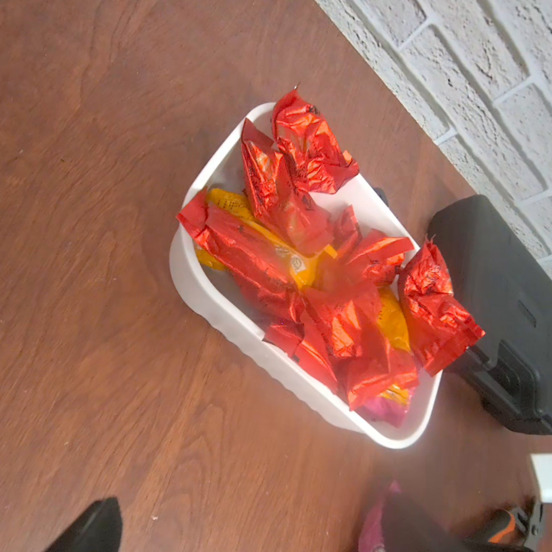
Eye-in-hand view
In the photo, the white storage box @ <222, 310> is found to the left of the gripper.
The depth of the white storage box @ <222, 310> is 209mm.
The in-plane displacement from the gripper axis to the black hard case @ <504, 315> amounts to 272mm to the right and 85mm down.
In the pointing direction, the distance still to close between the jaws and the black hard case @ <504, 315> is 270mm.
